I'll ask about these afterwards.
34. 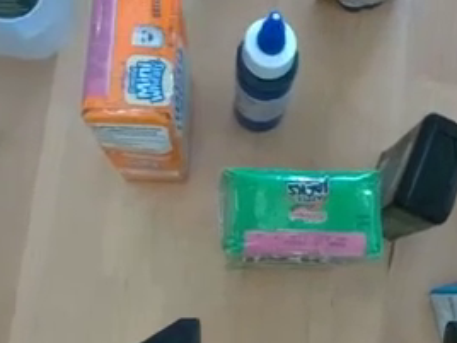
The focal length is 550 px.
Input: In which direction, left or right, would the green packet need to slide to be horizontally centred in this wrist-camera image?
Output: Left
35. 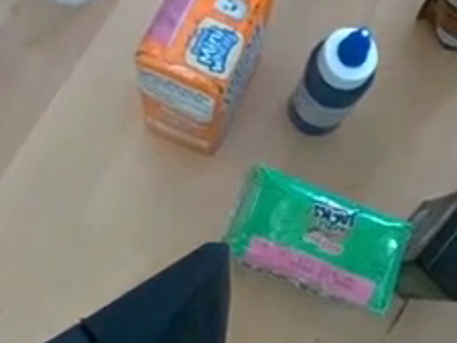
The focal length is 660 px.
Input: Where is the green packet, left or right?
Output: Right
